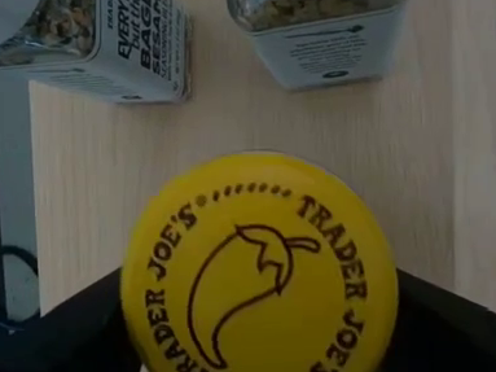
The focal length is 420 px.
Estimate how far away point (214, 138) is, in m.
0.188
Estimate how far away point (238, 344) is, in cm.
7.3
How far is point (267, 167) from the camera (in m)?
0.072
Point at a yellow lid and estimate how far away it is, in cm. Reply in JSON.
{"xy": [260, 276], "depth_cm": 7.2}
